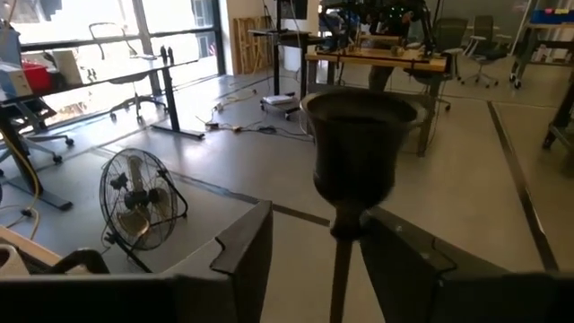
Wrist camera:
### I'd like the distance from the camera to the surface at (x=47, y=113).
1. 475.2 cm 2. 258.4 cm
2.

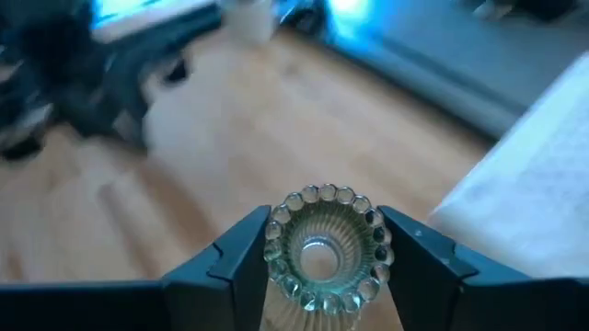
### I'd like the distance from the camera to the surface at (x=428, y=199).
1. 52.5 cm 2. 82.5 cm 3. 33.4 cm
3.

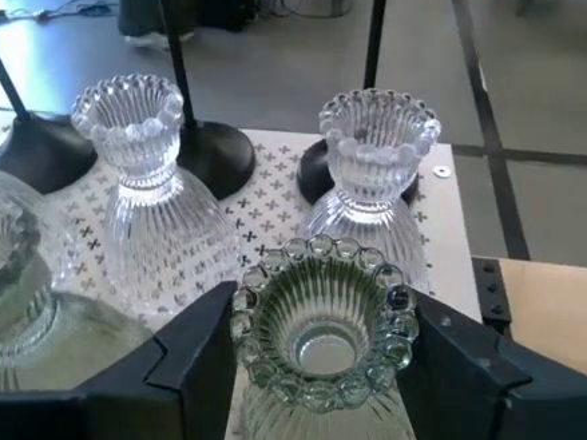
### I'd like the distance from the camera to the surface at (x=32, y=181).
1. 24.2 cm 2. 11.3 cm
1.

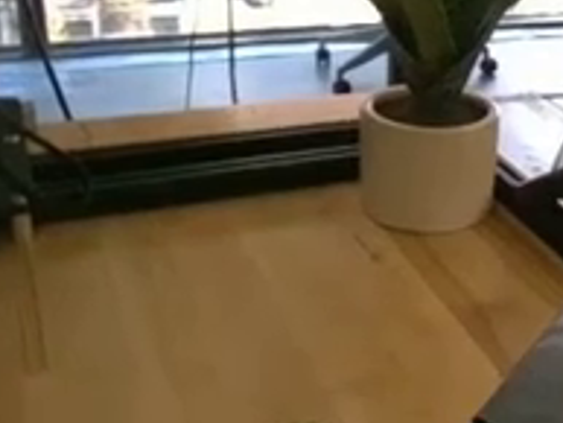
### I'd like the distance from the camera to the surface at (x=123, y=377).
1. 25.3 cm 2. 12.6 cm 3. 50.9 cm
3.

